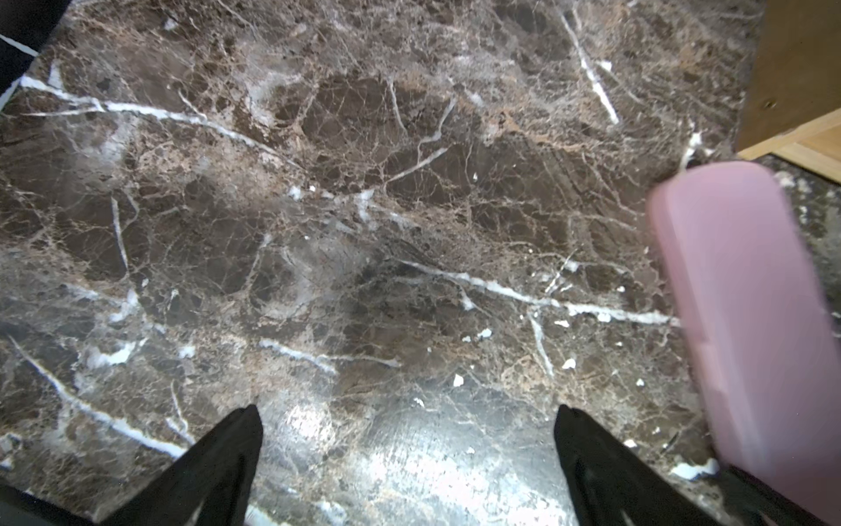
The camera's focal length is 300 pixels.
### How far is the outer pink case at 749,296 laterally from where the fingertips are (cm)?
right 21.4 cm

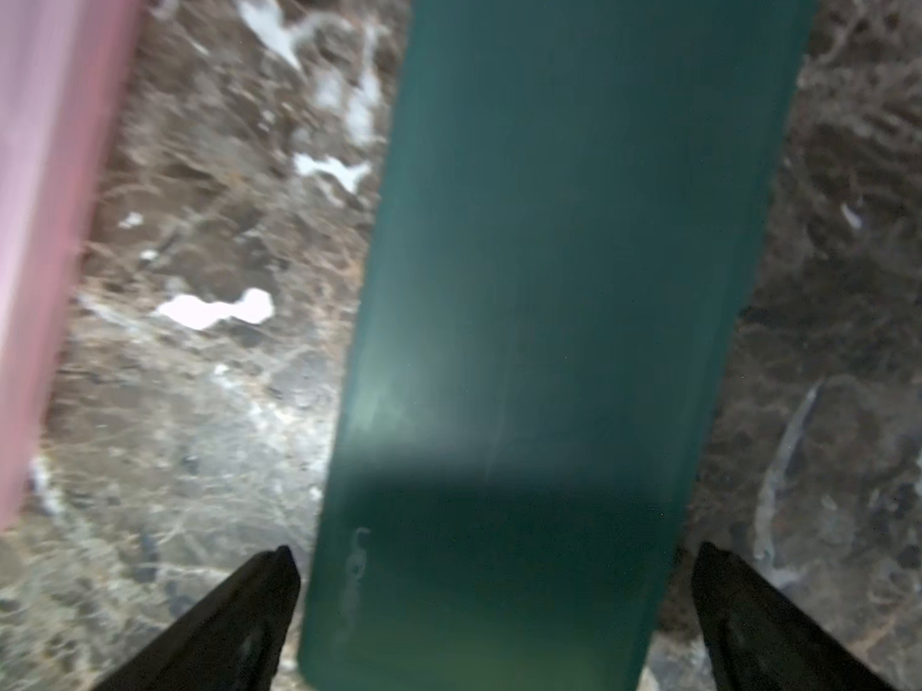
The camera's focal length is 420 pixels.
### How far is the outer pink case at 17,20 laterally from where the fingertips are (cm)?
left 10.3 cm

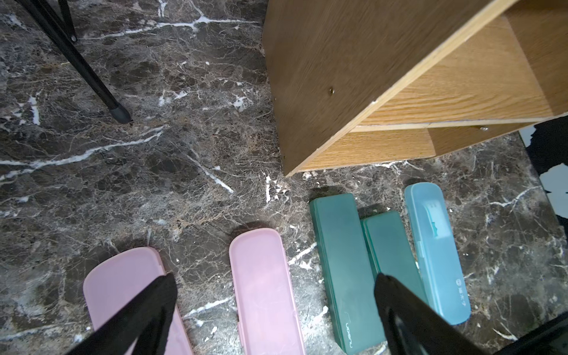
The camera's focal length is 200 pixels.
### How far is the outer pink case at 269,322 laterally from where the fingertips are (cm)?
left 1.2 cm

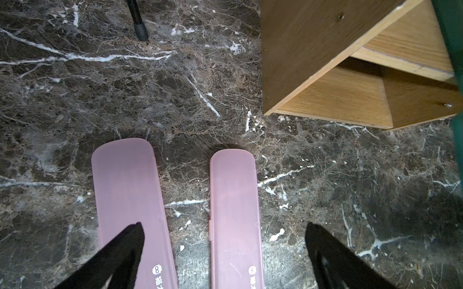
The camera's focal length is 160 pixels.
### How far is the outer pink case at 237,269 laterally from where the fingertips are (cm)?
right 1.3 cm

